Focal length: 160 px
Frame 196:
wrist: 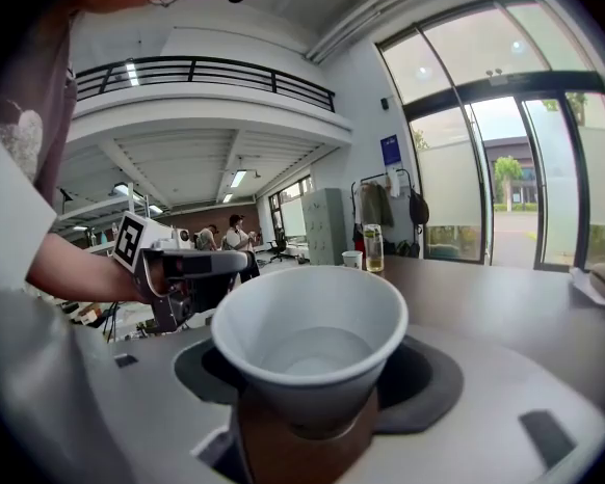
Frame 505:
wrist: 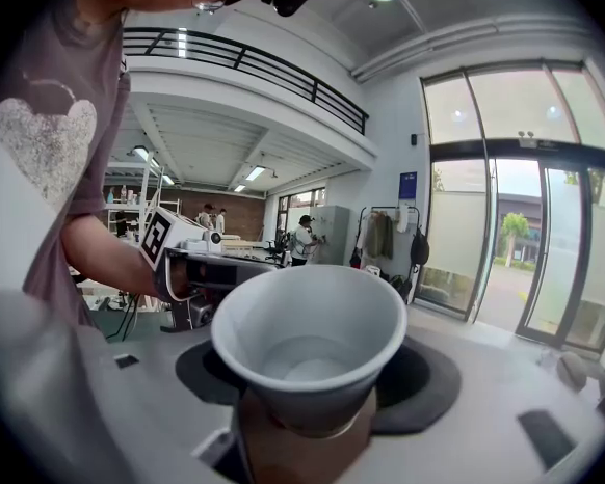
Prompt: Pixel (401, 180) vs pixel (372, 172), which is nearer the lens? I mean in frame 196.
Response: pixel (401, 180)

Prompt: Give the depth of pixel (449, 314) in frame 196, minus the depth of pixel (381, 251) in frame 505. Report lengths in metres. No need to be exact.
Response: -2.1 m

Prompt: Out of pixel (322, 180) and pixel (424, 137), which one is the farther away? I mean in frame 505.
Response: pixel (322, 180)

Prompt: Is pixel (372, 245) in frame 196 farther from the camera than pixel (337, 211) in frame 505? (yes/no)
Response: no

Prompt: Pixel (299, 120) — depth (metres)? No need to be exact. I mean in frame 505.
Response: 1.8 m

